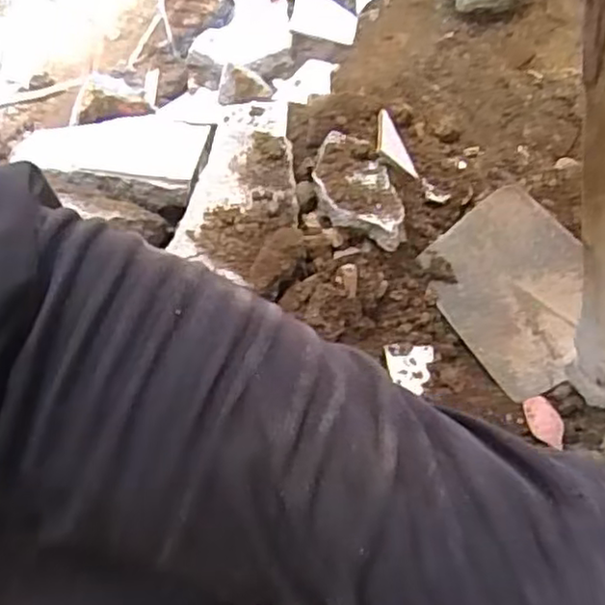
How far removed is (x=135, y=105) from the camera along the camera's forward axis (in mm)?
864

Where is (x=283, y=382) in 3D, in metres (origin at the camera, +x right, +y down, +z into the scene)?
(-0.005, 0.023, 0.193)

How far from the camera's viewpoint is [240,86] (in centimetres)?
88.8

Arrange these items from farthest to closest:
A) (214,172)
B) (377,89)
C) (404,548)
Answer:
1. (377,89)
2. (214,172)
3. (404,548)

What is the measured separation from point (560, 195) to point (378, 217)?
290 millimetres

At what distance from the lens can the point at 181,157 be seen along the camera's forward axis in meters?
0.90

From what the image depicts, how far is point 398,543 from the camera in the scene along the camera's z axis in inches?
6.97

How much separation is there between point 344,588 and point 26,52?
1.06 meters

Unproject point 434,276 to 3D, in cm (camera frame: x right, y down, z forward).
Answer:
(15.1, -2.9, 79.4)

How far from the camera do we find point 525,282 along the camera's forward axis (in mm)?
780

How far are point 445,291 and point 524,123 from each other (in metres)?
0.29

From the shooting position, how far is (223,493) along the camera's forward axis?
0.609 ft

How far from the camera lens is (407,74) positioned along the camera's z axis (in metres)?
0.93

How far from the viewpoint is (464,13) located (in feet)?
3.22

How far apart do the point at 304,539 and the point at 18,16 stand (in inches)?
43.11

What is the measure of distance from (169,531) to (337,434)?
0.189 feet

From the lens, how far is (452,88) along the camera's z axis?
0.95m

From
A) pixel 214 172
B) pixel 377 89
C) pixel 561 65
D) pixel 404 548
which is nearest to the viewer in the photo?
pixel 404 548

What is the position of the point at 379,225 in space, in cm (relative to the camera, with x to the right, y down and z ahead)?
(8.0, -8.0, 72.3)

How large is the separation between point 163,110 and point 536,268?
52.9 centimetres

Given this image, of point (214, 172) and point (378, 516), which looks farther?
point (214, 172)

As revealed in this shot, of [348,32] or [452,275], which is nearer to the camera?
[452,275]

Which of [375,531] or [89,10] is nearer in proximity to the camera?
[375,531]
